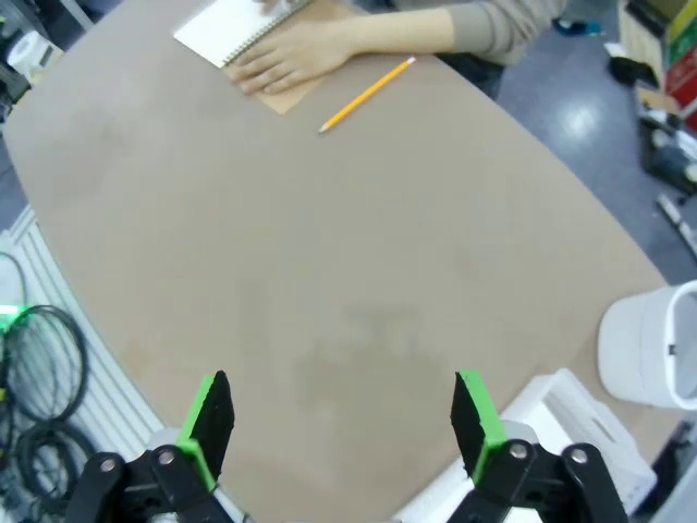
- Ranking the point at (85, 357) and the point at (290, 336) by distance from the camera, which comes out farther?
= point at (85, 357)
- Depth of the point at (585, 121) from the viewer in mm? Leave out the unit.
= 1422
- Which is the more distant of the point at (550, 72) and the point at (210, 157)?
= point at (550, 72)
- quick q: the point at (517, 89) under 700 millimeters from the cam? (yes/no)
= No
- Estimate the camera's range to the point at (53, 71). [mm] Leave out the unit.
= 543
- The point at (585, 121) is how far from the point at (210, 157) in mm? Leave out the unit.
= 1610
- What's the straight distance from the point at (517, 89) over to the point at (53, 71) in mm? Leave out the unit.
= 1625
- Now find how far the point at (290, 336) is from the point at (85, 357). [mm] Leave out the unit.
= 438
